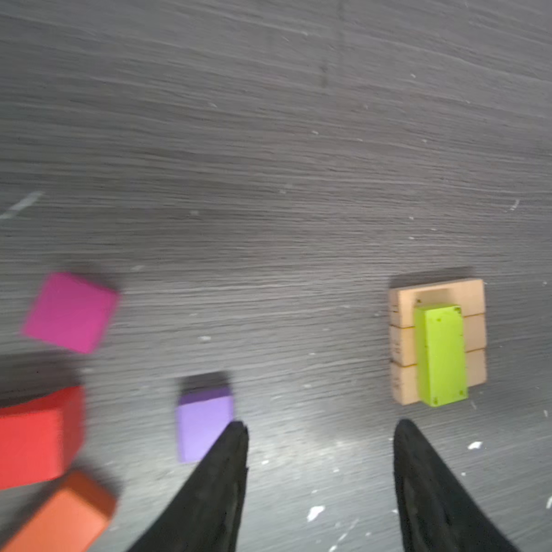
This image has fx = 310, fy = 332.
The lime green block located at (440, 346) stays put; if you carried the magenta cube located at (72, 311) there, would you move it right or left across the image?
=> Right.
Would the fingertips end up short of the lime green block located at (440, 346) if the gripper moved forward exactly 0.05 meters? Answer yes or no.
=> Yes.
